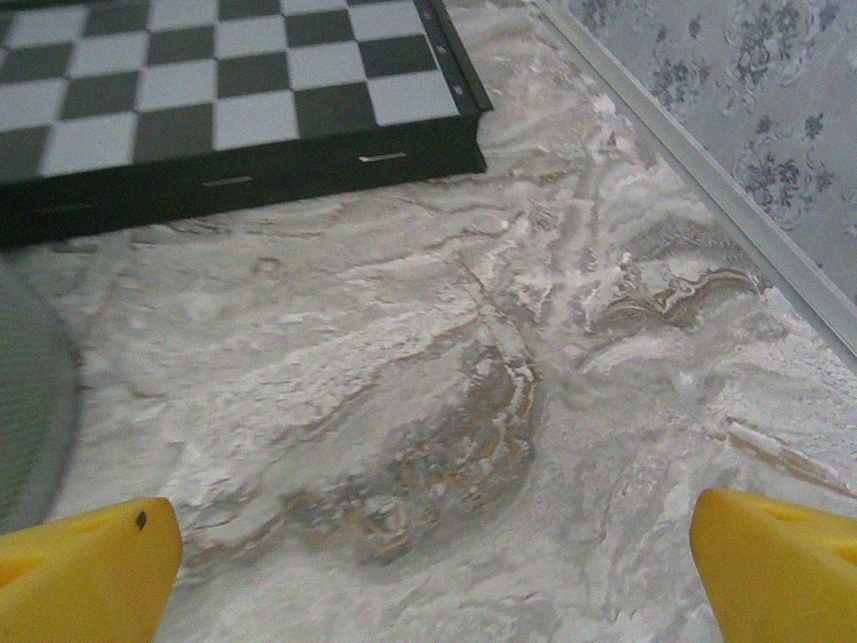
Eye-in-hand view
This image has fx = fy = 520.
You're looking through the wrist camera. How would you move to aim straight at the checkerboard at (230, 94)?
4.2 in left and 2.5 in up
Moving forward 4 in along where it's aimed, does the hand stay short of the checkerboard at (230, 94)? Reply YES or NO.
YES
